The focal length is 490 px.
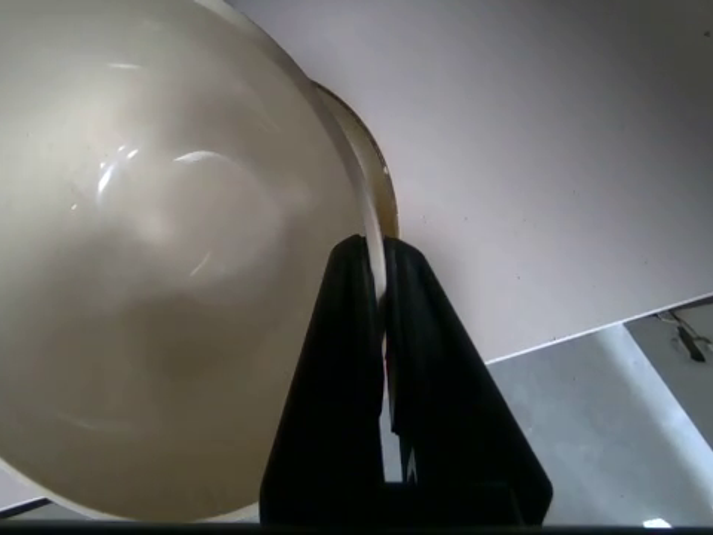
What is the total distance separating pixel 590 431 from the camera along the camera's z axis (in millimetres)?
537

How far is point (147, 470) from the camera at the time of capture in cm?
15.4

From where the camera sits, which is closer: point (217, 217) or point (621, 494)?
point (217, 217)

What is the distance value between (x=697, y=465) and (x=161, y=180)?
0.585 m

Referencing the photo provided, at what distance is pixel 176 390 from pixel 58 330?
47 millimetres

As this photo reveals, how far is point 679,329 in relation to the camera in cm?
34.8

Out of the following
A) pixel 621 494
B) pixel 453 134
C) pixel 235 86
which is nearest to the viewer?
pixel 235 86

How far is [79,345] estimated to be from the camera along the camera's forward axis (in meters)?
0.173

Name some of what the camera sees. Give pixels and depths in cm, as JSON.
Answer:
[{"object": "beige bowl", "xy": [121, 254], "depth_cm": 18.3}]

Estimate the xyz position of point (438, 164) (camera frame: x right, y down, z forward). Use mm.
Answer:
(33, -42, 199)

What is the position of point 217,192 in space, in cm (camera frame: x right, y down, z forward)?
(-5.1, -2.8, 17.8)

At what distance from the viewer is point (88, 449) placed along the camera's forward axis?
15.5cm

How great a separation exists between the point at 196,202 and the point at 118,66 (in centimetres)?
5.2

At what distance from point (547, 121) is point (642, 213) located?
49 millimetres

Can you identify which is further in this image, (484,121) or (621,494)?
(621,494)

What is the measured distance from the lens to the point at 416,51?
0.204 meters

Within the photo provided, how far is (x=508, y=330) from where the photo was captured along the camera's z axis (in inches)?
7.19

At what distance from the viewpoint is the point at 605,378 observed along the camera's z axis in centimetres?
54.1
